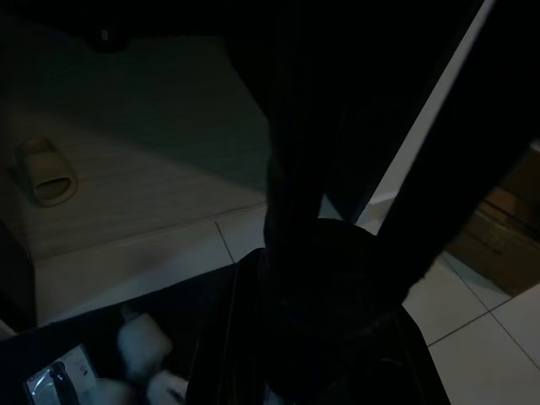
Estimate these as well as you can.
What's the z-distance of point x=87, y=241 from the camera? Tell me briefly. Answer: 796 millimeters, roughly.
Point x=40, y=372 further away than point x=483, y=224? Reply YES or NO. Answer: NO
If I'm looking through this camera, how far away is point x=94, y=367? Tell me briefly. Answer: Roughly 614 millimeters from the viewpoint.
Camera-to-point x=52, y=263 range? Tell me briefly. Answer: Maybe 752 millimeters.
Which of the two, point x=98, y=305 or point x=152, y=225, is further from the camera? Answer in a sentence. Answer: Point x=152, y=225 is farther.
